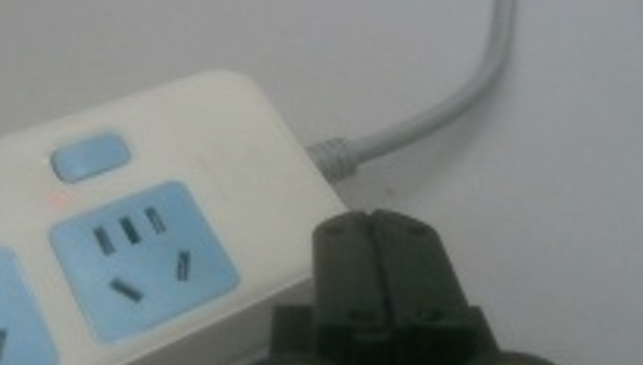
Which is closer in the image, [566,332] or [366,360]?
[366,360]

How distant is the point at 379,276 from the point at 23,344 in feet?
0.277

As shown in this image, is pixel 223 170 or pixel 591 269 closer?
pixel 223 170

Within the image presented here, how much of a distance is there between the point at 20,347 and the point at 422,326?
9.5 centimetres

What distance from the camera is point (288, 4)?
259mm

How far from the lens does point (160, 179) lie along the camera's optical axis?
168 millimetres

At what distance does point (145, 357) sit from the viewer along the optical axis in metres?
0.142

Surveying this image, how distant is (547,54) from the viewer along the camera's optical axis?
263mm

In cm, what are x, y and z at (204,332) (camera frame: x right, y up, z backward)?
(-2.6, -3.3, -14.8)

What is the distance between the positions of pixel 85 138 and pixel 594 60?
0.630ft

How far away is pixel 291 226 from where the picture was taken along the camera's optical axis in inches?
6.48

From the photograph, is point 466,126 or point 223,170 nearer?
point 223,170

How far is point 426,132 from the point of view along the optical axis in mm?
210

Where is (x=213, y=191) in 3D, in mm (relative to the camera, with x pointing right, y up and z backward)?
(-27, -2, -168)

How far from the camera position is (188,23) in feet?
0.804

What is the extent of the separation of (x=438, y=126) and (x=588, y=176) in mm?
58

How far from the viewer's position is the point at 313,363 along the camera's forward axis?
75mm

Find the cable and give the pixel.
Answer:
[497, 45]
